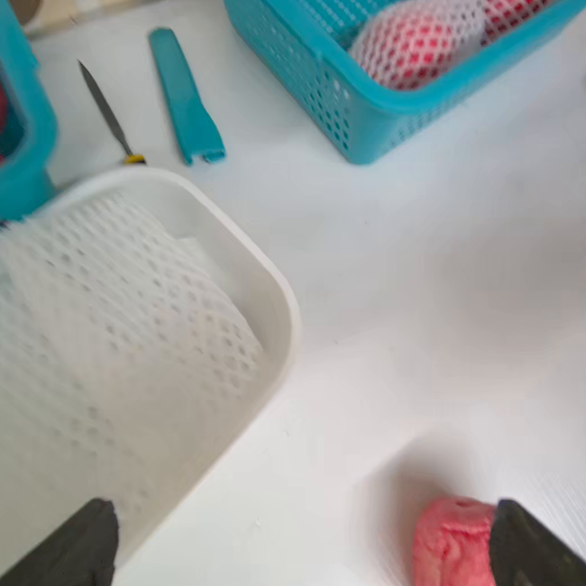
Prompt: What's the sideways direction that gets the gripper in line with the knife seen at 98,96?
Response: Left.

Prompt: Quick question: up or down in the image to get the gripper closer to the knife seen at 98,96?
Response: Up.

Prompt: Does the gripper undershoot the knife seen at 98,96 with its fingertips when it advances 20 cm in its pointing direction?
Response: Yes.

